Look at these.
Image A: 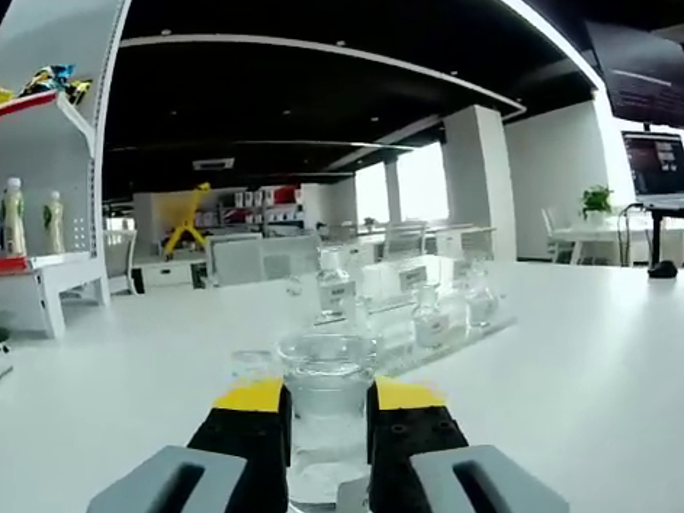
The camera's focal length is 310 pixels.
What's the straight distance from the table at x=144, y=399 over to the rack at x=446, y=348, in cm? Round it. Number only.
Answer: 40
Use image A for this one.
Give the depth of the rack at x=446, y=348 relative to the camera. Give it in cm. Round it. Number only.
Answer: 40
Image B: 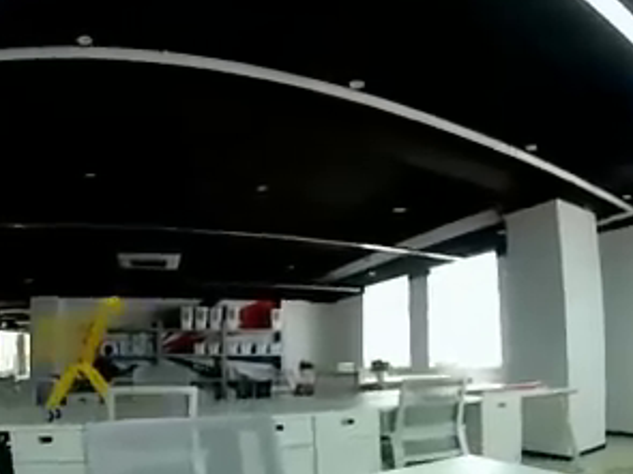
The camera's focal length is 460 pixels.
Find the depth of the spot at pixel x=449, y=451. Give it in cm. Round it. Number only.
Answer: 239
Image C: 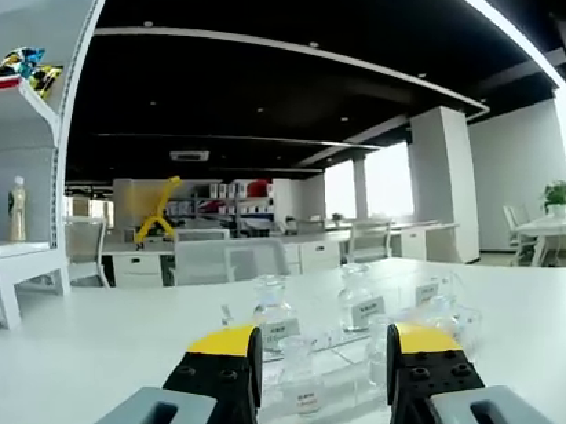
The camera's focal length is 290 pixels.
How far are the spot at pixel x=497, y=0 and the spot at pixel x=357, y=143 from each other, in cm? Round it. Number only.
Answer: 389
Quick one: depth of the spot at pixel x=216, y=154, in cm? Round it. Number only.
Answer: 569
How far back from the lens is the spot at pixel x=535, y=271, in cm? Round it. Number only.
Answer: 60
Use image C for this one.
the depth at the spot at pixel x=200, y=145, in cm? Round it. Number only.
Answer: 541
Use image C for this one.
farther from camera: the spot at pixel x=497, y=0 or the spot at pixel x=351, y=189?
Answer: spot at pixel x=351, y=189
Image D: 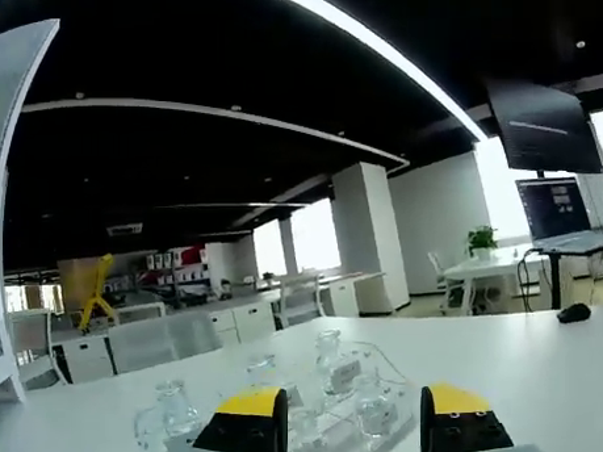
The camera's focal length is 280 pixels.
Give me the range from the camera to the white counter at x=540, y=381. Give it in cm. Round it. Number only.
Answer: 26
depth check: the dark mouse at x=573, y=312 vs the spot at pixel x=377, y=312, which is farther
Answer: spot at pixel x=377, y=312
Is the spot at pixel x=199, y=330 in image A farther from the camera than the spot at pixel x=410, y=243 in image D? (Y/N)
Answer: N
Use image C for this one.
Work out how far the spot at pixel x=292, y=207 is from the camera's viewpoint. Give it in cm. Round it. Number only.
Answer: 579
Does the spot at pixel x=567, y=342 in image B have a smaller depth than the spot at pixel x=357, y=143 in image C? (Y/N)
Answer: Y
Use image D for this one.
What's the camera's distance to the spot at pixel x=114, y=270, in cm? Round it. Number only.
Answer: 525
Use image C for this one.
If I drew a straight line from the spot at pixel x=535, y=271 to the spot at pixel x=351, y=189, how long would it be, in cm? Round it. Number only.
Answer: 516
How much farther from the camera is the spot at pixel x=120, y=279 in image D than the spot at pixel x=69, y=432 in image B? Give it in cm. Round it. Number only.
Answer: 349
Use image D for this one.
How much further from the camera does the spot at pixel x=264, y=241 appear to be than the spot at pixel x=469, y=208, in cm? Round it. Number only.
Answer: 157
